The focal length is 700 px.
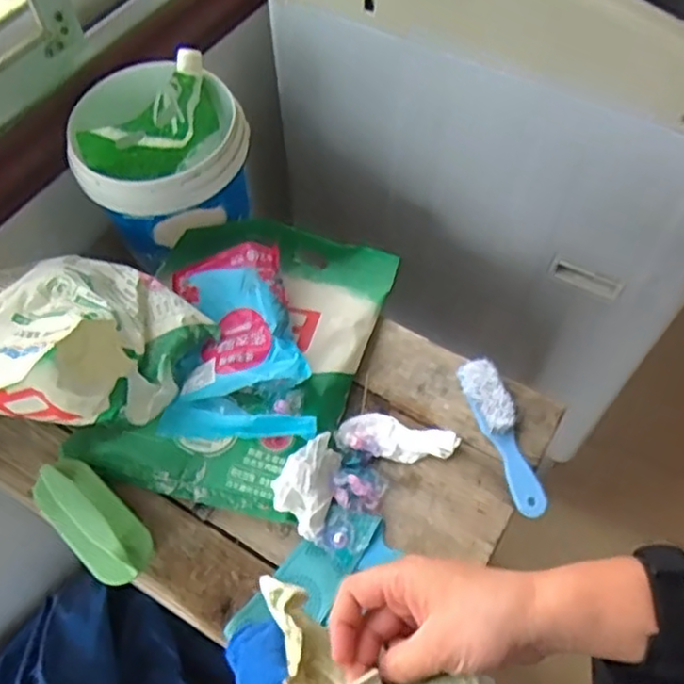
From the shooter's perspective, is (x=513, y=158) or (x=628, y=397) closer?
(x=513, y=158)

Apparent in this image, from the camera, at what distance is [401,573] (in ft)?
1.331

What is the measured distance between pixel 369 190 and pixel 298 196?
0.119m

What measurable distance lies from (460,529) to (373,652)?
0.865 feet

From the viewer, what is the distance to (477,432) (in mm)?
692

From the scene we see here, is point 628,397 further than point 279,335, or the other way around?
point 628,397

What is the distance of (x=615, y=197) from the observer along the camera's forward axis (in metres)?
0.732

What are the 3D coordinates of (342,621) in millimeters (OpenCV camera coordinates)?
(0, 163, 408)

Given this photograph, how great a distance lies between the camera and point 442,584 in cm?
39.5

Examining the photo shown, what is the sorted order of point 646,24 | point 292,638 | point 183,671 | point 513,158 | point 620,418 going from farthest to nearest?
point 620,418
point 183,671
point 513,158
point 646,24
point 292,638

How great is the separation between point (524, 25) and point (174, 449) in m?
0.509

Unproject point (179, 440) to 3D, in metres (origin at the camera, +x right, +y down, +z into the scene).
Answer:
(-0.152, 0.092, 0.653)

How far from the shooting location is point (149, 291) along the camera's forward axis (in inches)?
26.73

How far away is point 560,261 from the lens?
839mm

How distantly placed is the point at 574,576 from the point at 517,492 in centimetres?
28.2

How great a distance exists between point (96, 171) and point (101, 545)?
13.19 inches

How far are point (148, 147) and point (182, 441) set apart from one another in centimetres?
28.1

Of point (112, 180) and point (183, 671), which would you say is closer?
point (112, 180)

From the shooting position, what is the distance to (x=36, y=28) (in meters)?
0.648

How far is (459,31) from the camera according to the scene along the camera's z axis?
2.202 feet

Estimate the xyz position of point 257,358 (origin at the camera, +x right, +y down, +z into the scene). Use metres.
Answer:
(-0.081, 0.016, 0.669)

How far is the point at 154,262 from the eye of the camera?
752 millimetres

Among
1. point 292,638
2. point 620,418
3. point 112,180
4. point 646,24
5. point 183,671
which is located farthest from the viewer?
point 620,418
